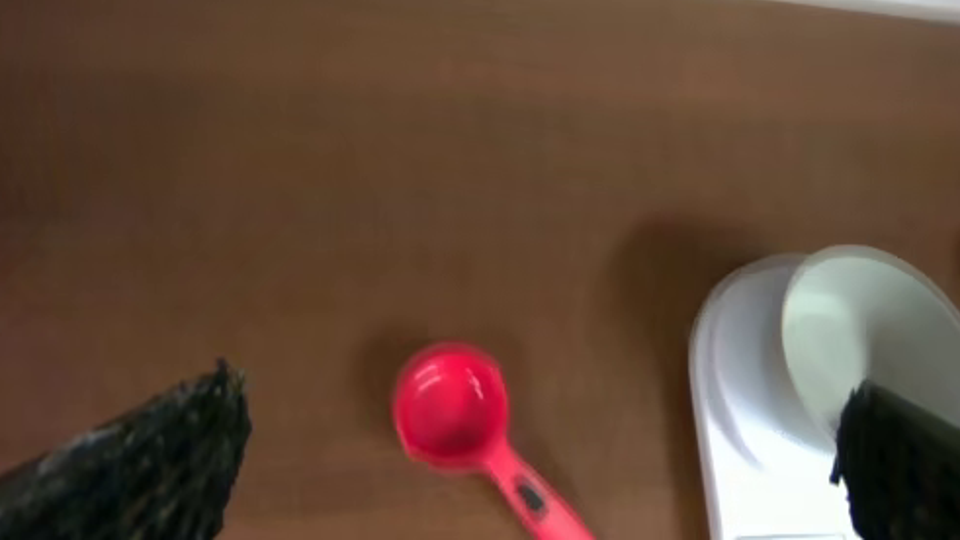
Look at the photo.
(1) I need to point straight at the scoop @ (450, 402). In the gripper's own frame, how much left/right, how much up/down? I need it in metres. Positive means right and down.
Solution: [-0.057, +0.188]
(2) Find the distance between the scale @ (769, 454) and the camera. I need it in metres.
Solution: 0.343
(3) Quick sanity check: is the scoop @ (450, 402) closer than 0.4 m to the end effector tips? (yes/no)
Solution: Yes
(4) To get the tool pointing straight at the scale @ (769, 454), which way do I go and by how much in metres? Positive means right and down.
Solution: [+0.117, +0.208]
